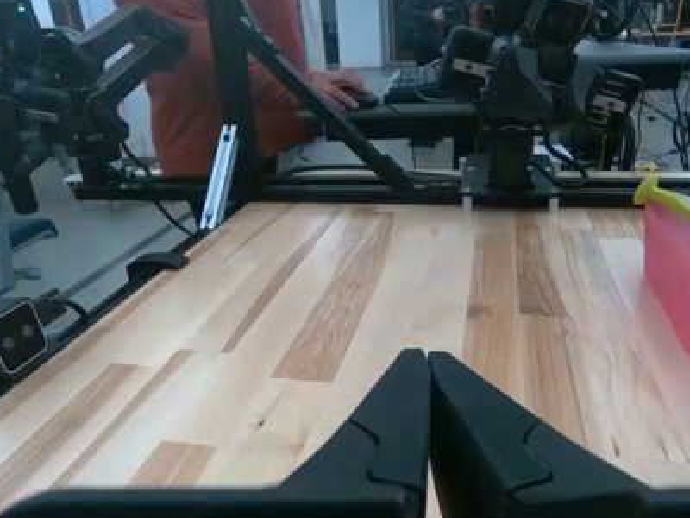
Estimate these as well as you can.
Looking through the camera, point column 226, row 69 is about 0.72m away.
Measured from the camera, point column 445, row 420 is 0.08m away.
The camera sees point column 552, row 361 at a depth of 0.37m.
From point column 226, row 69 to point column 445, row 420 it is 0.71m.
